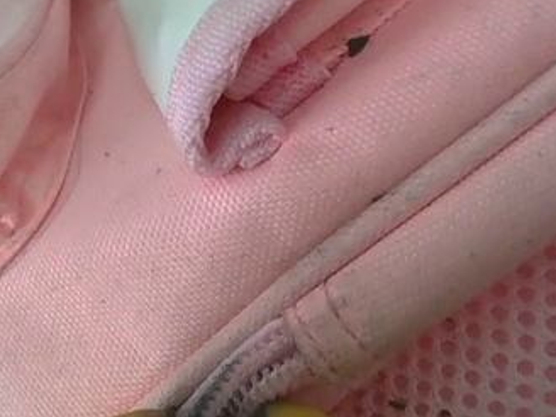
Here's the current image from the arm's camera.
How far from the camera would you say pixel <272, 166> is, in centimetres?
9.4 centimetres
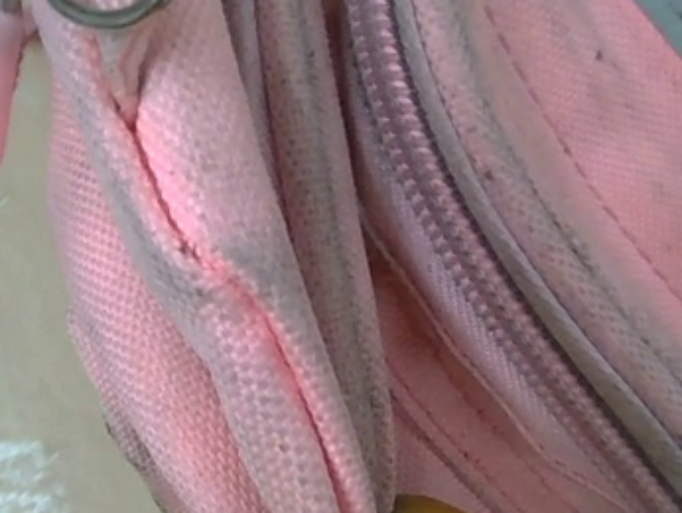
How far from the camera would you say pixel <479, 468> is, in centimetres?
11.5 centimetres
